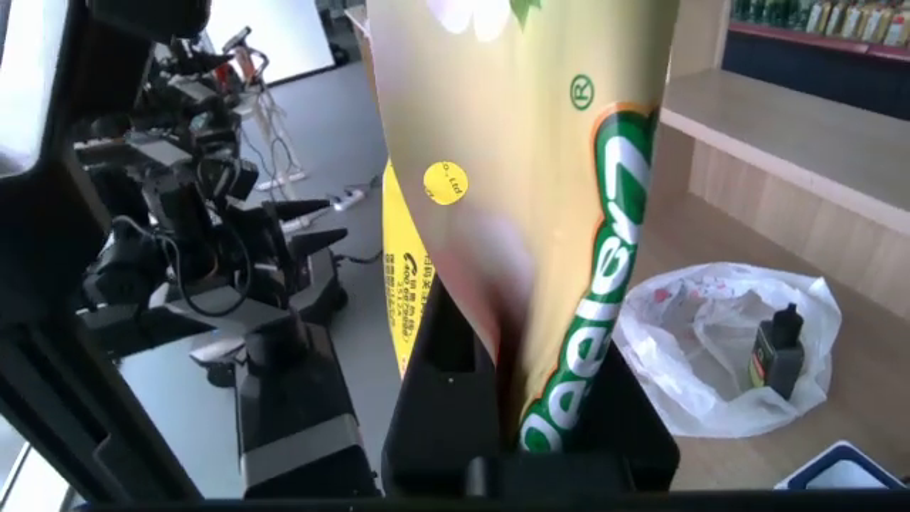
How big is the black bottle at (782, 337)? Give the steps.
True span: about 10.7 cm
Opposite edges: (770, 386), (791, 303)
Span in pixels = sqrt((791 - 770)^2 + (386 - 303)^2) = 86 px
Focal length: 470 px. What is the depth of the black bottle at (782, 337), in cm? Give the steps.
Depth = focal length * true span / span in pixels = 470 * 10.7 / 86 = 58.5 cm
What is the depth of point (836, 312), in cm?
57.9
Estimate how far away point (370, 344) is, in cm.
176.6
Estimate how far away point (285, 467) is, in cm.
53.2
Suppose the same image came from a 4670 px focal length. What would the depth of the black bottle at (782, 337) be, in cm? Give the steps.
Depth = focal length * true span / span in pixels = 4670 * 10.7 / 86 = 581.0 cm
